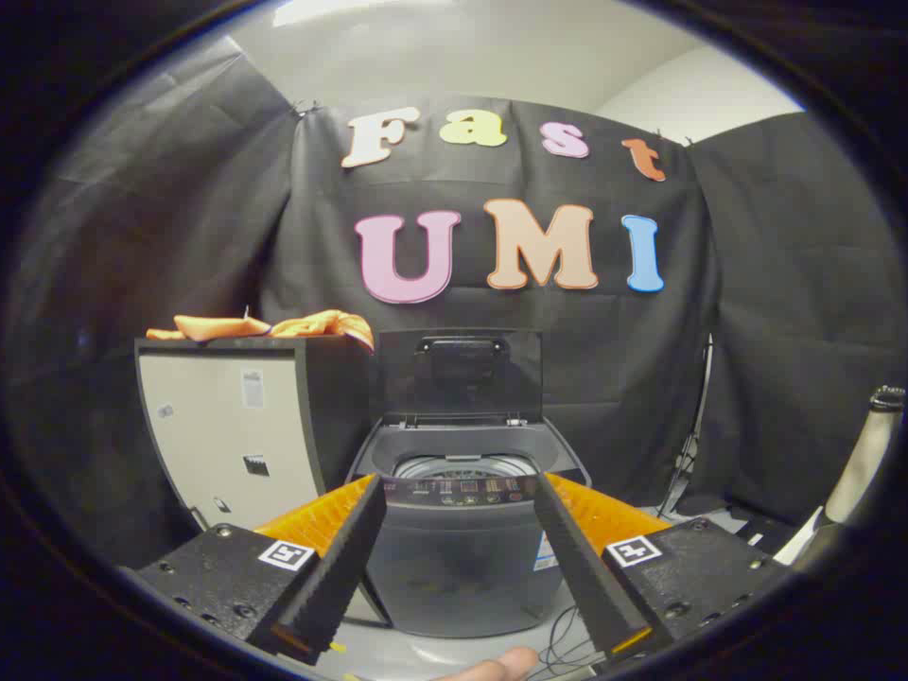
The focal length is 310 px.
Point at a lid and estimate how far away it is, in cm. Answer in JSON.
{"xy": [457, 372], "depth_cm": 63.4}
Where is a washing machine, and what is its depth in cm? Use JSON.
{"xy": [462, 443], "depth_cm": 61.3}
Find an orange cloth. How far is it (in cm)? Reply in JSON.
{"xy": [331, 323], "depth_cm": 46.1}
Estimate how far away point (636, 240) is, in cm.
83.0
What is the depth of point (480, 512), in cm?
33.2
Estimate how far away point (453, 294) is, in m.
0.832
